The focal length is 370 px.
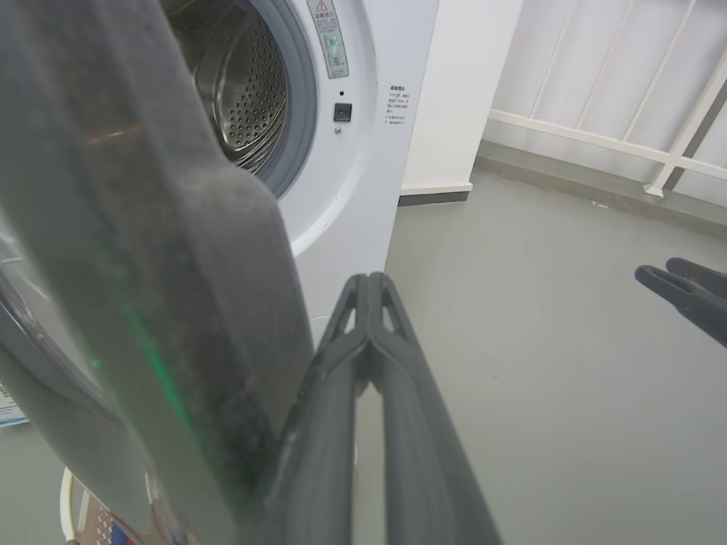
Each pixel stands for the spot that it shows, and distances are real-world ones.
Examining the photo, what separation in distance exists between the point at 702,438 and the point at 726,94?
144.6cm

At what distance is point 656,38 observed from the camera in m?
1.356

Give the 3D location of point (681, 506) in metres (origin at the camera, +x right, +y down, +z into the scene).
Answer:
(0.539, 0.399, 0.586)

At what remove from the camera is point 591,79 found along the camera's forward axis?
154.0cm

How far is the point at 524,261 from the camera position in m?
1.133

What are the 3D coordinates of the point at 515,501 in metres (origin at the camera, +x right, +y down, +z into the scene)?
(0.242, 0.366, 0.580)

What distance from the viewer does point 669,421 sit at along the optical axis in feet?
2.350

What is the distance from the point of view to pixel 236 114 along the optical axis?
78.6cm

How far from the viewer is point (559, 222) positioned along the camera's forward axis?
1377 millimetres

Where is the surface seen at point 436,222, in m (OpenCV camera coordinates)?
(0.253, -0.174, 1.269)

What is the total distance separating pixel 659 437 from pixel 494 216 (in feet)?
2.822

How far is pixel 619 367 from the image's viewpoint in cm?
82.3

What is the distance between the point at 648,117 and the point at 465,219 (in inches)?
40.38

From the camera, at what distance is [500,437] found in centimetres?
66.6

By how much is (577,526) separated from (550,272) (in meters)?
0.714

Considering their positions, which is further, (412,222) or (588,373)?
(412,222)

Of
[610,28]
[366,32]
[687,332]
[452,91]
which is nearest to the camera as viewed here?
[366,32]

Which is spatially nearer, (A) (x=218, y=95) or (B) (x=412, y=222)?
(A) (x=218, y=95)

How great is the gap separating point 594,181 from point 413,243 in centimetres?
109.3

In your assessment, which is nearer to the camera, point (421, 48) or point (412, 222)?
point (421, 48)

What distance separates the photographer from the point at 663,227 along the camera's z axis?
1463 millimetres

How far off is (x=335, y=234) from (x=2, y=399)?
520 millimetres

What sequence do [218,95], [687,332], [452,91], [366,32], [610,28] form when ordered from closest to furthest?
1. [366,32]
2. [218,95]
3. [687,332]
4. [452,91]
5. [610,28]
